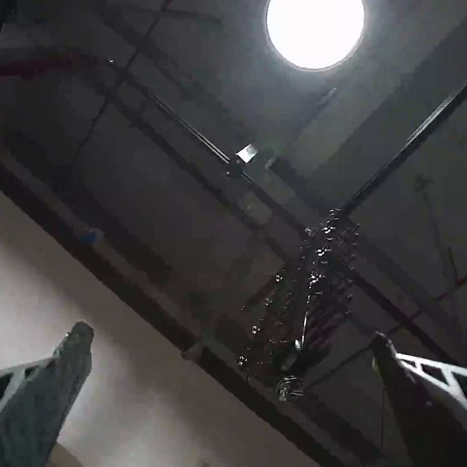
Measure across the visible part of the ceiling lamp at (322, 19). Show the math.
True size ≈ 43.1 cm
Opposite edges: (264, 19), (365, 19)
Size in pixels = 365 - 264 = 101 px
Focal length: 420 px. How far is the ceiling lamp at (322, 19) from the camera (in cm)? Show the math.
Depth = focal length * true size / size in pixels = 420 * 43.1 / 101 = 179.2 cm
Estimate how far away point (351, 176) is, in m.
3.360
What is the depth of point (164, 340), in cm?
219.7
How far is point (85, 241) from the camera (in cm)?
223.7
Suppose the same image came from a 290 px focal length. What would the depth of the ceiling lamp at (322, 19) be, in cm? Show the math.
Depth = focal length * true size / size in pixels = 290 * 43.1 / 101 = 123.8 cm
